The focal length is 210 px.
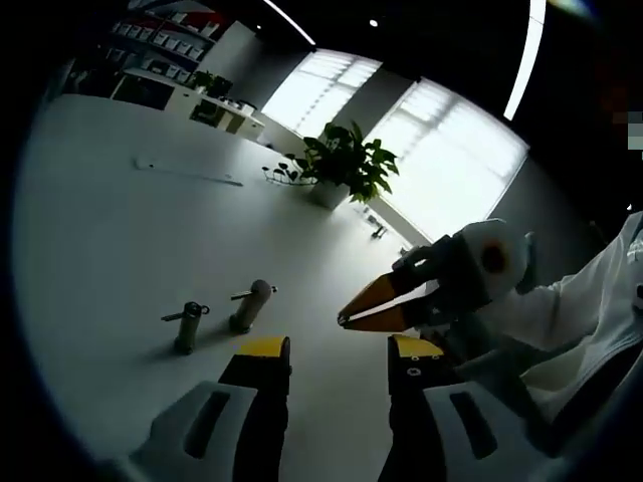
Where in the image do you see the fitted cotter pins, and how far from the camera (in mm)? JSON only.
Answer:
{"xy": [198, 310], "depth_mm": 120}

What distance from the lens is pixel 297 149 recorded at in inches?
120.35

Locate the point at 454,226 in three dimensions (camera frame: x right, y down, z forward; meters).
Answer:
(1.336, -0.218, 2.115)

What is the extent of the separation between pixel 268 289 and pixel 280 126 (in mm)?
3788

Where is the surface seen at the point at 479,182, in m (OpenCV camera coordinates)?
(1.649, -0.728, 1.947)

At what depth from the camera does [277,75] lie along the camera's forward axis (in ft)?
10.636

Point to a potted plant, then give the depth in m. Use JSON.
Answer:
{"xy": [342, 162], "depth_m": 0.770}

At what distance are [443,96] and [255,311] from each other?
3107 mm

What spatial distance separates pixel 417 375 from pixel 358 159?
0.831m

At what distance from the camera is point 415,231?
7.497ft

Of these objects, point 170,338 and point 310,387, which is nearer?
point 170,338

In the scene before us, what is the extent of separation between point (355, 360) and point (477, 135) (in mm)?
2785

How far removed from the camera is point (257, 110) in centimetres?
343.8

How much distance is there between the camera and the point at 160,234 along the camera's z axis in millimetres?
206

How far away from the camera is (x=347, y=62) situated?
8.653ft

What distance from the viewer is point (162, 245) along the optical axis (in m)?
0.198

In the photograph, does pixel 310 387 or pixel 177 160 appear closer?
pixel 310 387

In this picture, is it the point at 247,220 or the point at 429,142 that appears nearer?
the point at 247,220

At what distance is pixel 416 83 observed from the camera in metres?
2.132
